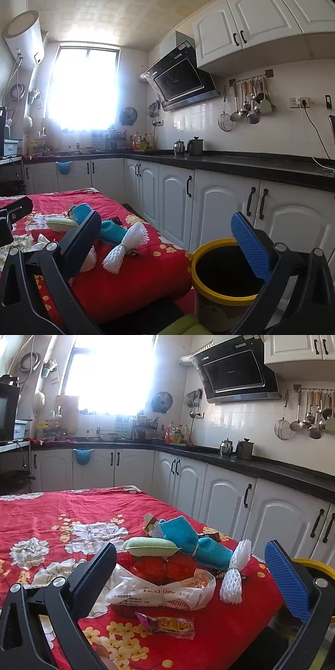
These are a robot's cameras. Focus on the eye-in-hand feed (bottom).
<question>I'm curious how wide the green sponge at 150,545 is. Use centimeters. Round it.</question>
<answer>3</answer>
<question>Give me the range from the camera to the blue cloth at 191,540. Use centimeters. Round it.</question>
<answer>34</answer>
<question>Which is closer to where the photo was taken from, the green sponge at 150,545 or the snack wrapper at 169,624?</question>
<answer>snack wrapper</answer>
